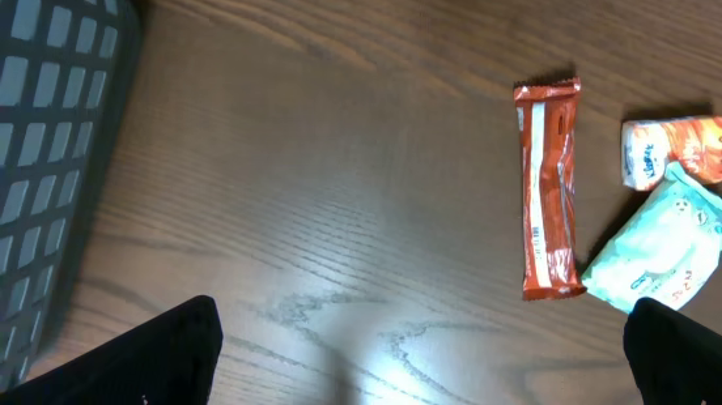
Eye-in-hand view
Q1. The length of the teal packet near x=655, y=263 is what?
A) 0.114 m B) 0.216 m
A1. A) 0.114 m

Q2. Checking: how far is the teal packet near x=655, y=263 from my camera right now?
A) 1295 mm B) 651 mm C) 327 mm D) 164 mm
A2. C) 327 mm

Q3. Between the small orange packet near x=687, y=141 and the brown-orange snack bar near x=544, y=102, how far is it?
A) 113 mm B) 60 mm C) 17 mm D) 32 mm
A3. A) 113 mm

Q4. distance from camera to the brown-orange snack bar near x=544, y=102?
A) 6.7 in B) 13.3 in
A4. B) 13.3 in

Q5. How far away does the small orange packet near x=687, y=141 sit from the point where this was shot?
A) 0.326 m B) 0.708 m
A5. A) 0.326 m

